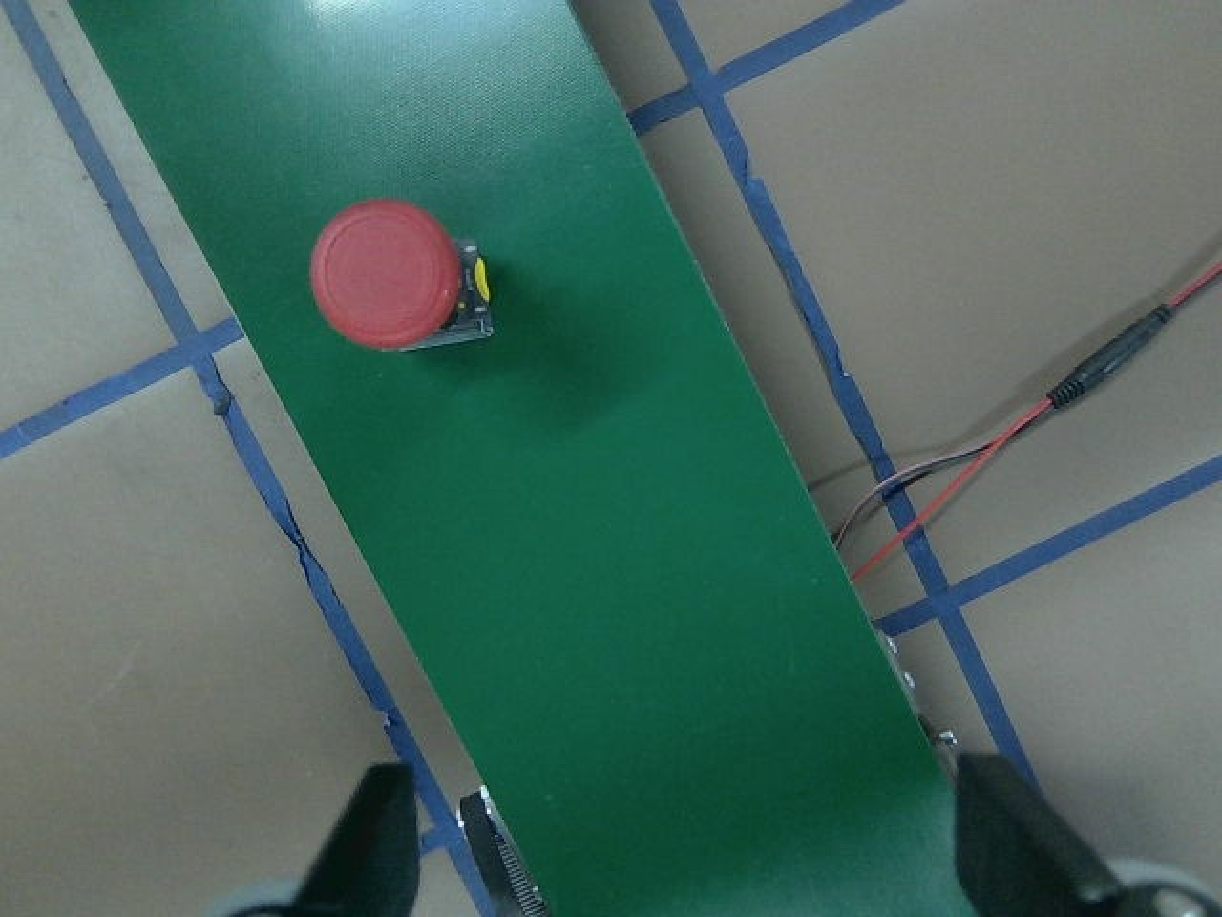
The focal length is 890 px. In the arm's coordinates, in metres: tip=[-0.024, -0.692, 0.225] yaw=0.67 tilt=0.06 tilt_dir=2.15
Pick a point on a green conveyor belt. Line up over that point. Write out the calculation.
Green conveyor belt: pixel (569, 495)
Going straight down, the gripper lands at: (648, 601)
Gap right in the image ≈ -0.026 m
Gap up in the image ≈ 0.038 m
Image right, in the arm's axes = (cos(yaw), sin(yaw)) = (cos(0.67), sin(0.67)) = (0.784, 0.621)
Image up, in the arm's axes = (-sin(yaw), cos(yaw)) = (-0.621, 0.784)
Move = gap right × image right + gap up × image up = -0.026 × (0.784, 0.621) + 0.038 × (-0.621, 0.784) = (-0.044, 0.014) m
Target = tip + move = (-0.024, -0.692) + (-0.044, 0.014) = (-0.068, -0.678) m
Length of the move = √((-0.044)² + 0.014²) = 0.046 m
Lined up already (within 0.02 m)? 0.046 ≥ 0.02, so no
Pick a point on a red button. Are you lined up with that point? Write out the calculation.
Red button: pixel (384, 266)
Going straight down, the gripper lands at: (648, 601)
Gap right in the image ≈ -0.066 m
Gap up in the image ≈ 0.103 m
Image right, in the arm's axes = (cos(yaw), sin(yaw)) = (cos(0.67), sin(0.67)) = (0.784, 0.621)
Image up, in the arm's axes = (-sin(yaw), cos(yaw)) = (-0.621, 0.784)
Move = gap right × image right + gap up × image up = -0.066 × (0.784, 0.621) + 0.103 × (-0.621, 0.784) = (-0.116, 0.040) m
Target = tip + move = (-0.024, -0.692) + (-0.116, 0.040) = (-0.140, -0.652) m
Length of the move = √((-0.116)² + 0.040²) = 0.123 m
Lined up (within 0.02 m)? 0.123 ≥ 0.02, so no
